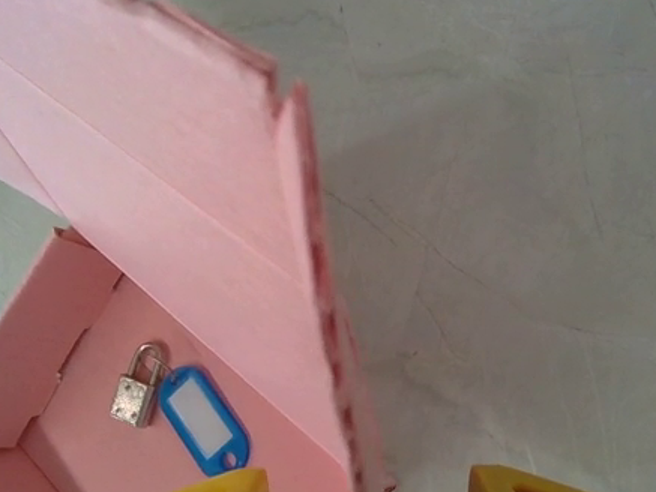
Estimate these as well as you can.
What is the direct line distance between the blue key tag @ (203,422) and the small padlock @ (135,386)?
approx. 3.3 centimeters
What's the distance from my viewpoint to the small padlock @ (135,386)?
approx. 23.8 centimeters
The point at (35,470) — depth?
approx. 25.6 centimeters
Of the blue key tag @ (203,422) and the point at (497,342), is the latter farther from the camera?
nope
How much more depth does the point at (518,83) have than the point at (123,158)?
approx. 10.6 centimeters
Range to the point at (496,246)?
approx. 19.9 centimeters
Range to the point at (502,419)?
approx. 18.6 centimeters
